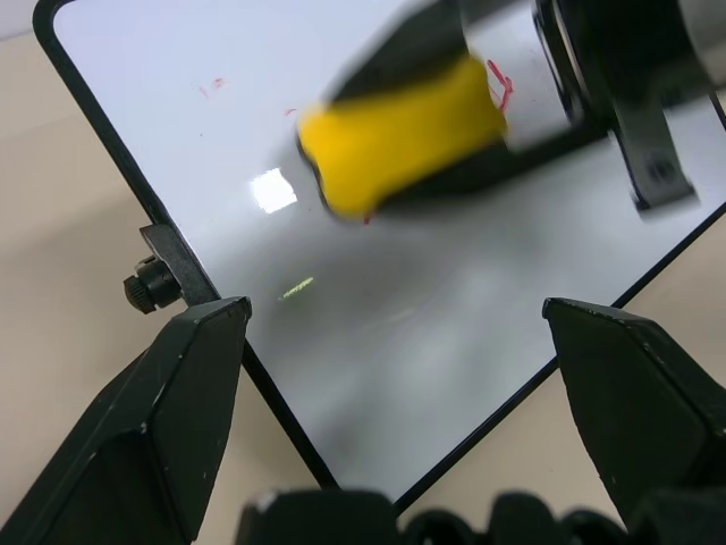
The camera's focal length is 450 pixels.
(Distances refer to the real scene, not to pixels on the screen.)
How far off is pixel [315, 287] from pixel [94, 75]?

In the real scene, pixel [94, 75] and pixel [315, 287] are separated by 8.9 cm, point to point.

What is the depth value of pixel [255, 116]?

The estimated depth of pixel [255, 116] from the camera is 14.5 cm.

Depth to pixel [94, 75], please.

Pixel [94, 75] has a depth from the camera of 12.8 cm.

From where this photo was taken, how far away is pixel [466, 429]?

In camera coordinates, pixel [466, 429] has a depth of 15.6 cm.

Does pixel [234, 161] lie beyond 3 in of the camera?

Yes.

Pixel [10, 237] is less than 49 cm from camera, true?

Yes.

